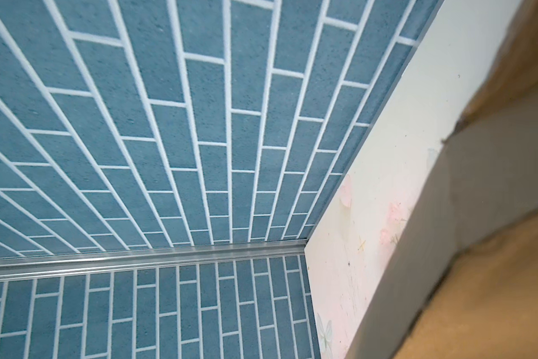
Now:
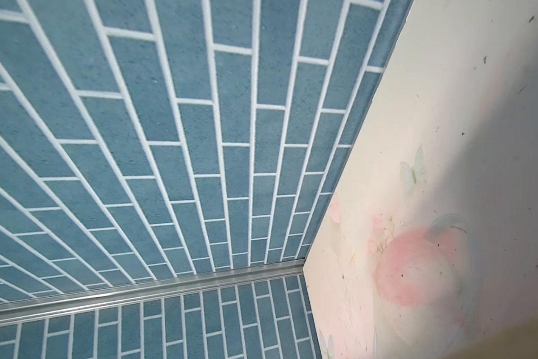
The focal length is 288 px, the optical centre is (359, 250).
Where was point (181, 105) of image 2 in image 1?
[188, 61]
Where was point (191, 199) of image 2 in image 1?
[193, 168]
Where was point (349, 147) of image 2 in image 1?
[367, 126]
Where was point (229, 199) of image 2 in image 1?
[234, 171]
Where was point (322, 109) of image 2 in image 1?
[344, 81]
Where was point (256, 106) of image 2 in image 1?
[272, 71]
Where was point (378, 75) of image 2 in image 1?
[410, 49]
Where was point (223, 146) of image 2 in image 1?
[232, 112]
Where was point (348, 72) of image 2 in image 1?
[377, 42]
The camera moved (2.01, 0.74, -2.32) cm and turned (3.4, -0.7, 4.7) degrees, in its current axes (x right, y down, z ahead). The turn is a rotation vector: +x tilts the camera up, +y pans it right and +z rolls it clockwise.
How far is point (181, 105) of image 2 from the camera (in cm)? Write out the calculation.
Match in image 1: (188, 61)
Lens distortion: small, but non-square pixels can throw off triangulation
Estimated depth ≈ 32.0 cm
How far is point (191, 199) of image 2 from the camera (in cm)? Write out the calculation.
Match in image 1: (193, 168)
Lens distortion: small
With the camera's turn undone = (193, 168) rotated by (-3.4, 0.7, -4.7) degrees = (195, 200)
Parallax in x = 195 − 191 = 4 px, too small to triangulate
Estimated depth ≈ 46.4 cm
